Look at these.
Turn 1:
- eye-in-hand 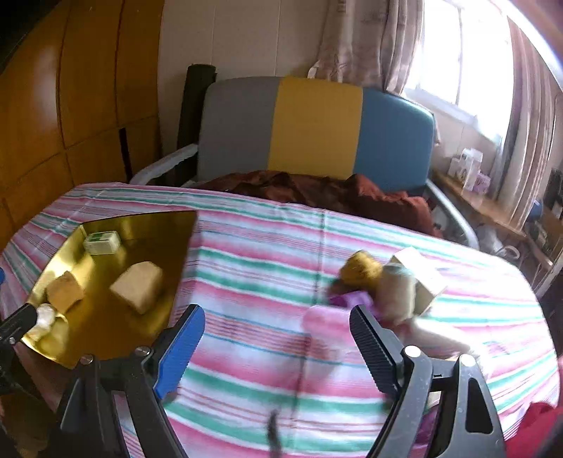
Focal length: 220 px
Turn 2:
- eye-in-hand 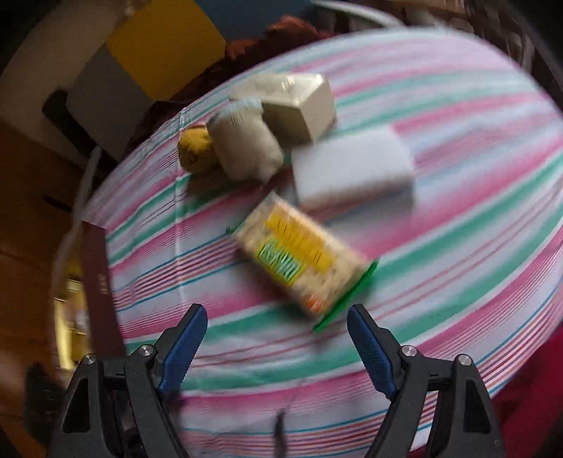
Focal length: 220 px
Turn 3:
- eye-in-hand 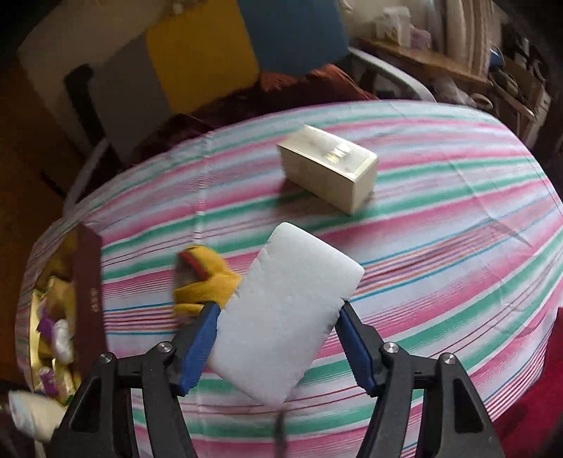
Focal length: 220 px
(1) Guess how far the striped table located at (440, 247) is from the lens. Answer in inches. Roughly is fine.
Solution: Approximately 7 inches
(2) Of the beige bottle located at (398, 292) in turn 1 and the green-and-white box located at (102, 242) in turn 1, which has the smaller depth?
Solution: The beige bottle
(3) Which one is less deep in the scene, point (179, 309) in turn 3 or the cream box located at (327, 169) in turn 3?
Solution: Point (179, 309) in turn 3
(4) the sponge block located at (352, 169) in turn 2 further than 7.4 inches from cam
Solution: No
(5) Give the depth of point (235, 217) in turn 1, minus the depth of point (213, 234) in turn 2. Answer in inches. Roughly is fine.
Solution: 9 inches
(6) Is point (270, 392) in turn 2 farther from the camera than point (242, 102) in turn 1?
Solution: No
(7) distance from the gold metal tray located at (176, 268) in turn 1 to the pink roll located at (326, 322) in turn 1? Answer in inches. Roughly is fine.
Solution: Approximately 9 inches
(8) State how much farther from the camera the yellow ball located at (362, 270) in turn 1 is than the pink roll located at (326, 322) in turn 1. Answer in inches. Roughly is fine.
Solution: Approximately 3 inches
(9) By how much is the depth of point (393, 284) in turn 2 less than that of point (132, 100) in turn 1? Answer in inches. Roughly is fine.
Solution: 28 inches
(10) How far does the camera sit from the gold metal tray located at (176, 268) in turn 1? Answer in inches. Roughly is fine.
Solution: Approximately 12 inches
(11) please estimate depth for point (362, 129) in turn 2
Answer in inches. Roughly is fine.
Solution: Approximately 7 inches
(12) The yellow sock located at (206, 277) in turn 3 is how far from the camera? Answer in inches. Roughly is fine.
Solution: Approximately 6 inches
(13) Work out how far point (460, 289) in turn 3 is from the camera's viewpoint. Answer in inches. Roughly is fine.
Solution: Approximately 6 inches
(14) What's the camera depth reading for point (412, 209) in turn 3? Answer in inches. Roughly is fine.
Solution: Approximately 8 inches
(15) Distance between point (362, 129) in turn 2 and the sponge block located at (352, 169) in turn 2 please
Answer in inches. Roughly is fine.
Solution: Approximately 3 inches
